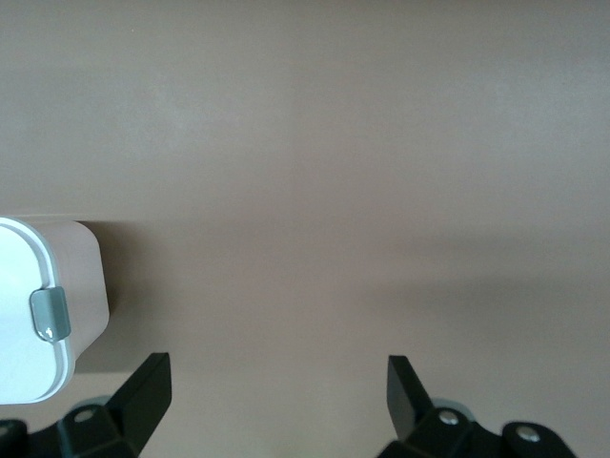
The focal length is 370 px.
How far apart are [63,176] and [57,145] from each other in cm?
4.7

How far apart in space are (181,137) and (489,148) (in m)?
0.45

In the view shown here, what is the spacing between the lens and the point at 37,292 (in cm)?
42.5

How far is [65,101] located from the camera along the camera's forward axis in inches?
21.22

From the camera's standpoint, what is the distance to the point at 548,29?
49.9cm

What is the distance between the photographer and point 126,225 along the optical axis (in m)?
0.57

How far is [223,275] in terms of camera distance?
1.907 ft

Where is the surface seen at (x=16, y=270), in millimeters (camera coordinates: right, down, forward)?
(-337, 46, 423)

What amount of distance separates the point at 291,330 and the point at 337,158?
28.0cm

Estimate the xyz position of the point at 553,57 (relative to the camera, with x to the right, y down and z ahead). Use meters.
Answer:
(0.340, -0.239, 0.505)

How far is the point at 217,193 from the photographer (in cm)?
55.7

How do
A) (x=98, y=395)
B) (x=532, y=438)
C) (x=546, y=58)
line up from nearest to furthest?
(x=532, y=438), (x=546, y=58), (x=98, y=395)

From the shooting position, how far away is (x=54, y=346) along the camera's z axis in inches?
17.40

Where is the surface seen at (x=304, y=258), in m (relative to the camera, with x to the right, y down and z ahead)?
(-0.004, 0.043, 0.571)

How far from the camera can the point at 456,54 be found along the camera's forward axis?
50.9 cm

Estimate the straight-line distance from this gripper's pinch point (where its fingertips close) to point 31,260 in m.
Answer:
0.40

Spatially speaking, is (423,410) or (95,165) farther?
(95,165)

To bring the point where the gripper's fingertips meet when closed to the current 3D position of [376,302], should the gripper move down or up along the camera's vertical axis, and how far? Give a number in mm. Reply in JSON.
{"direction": "down", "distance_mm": 54}

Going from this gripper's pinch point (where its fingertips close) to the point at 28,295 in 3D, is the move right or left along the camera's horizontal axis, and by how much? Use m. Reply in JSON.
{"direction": "left", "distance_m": 0.316}

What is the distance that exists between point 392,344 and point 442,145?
31.9 cm

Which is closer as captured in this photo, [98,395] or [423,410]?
[423,410]

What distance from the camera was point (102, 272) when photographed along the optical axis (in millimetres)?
569

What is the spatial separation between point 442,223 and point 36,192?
625 millimetres

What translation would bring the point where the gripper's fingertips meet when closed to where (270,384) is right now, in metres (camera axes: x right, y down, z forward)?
(-0.051, 0.197, 0.451)

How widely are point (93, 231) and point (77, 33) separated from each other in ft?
0.94

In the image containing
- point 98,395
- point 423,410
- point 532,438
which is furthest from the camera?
point 98,395

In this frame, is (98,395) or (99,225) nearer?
(99,225)
